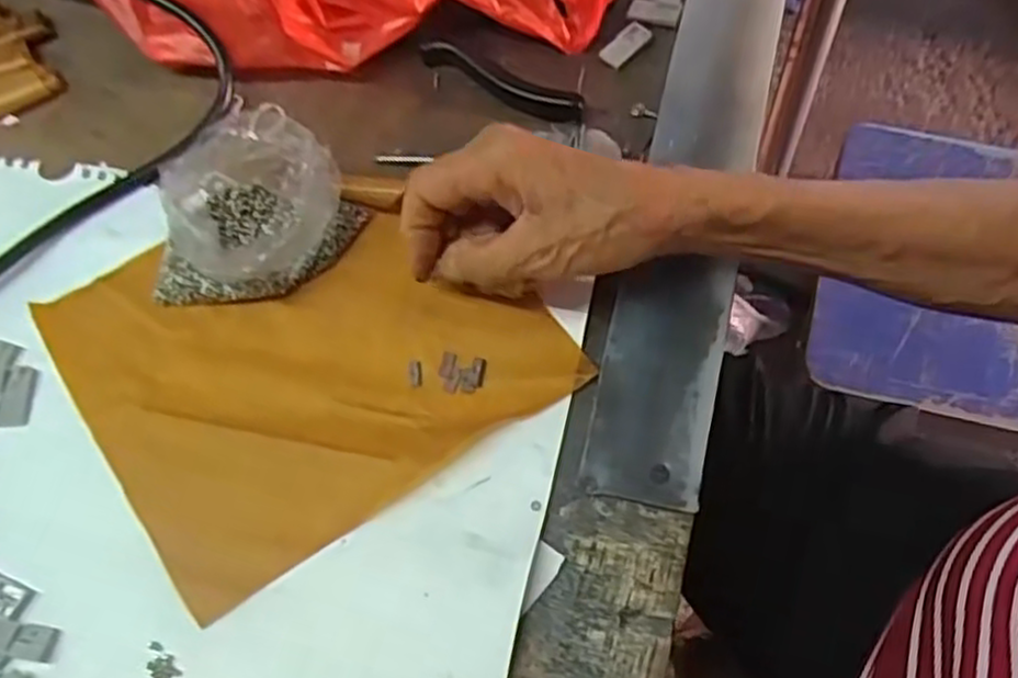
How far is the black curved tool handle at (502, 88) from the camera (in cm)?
41.3
